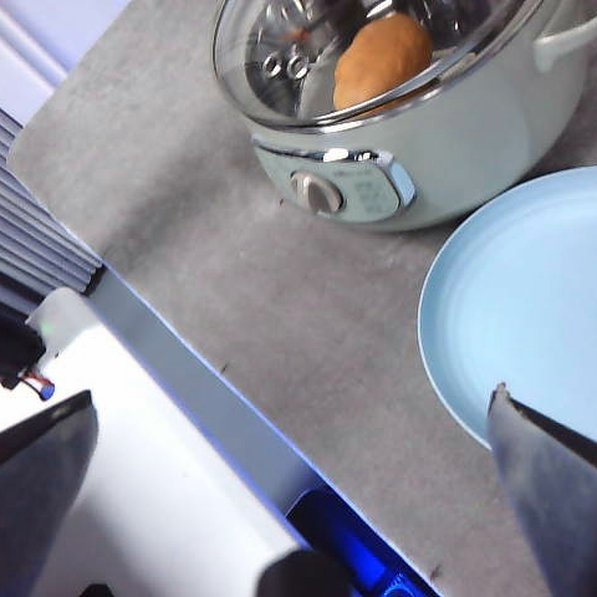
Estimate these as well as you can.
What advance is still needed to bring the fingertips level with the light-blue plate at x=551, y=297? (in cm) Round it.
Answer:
22
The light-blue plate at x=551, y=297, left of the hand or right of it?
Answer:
right
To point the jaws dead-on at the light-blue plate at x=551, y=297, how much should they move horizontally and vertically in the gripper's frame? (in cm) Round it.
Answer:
17 to the right, 6 down
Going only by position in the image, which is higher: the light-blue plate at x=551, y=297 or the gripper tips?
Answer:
the light-blue plate at x=551, y=297
